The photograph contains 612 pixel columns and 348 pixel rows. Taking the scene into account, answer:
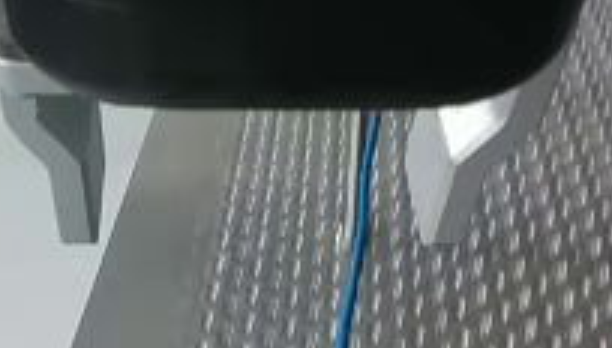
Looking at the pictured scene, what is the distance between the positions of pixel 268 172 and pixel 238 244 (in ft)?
0.222

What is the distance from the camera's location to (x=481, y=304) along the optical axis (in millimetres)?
460

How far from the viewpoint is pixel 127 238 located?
49.4 cm

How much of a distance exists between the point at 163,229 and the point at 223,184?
0.051 m

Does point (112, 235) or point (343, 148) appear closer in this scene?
point (112, 235)

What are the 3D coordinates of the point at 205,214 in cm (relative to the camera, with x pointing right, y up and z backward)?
(-5.6, -2.3, -51.1)

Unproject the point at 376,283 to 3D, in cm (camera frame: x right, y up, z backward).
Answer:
(3.5, -5.5, -47.0)

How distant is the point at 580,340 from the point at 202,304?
0.177 meters

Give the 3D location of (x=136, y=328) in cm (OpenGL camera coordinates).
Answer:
(-8.2, -7.6, -44.0)

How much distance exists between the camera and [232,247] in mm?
490

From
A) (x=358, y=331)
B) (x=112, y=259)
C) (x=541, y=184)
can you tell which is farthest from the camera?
(x=541, y=184)

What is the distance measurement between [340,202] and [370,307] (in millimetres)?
82

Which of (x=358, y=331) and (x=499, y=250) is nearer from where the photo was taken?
(x=358, y=331)

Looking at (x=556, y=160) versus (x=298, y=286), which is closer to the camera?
(x=298, y=286)

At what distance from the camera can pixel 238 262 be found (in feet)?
1.574

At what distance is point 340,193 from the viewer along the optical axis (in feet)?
1.739

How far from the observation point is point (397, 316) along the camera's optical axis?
453 millimetres

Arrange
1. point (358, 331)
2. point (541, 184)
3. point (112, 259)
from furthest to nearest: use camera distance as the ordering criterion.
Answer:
point (541, 184), point (112, 259), point (358, 331)

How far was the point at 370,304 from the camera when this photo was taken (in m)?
0.460

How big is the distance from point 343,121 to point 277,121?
4.2 cm

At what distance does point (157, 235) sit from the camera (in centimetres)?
49.7

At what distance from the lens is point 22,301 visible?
1.428 m

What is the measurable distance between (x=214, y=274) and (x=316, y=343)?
2.73 inches
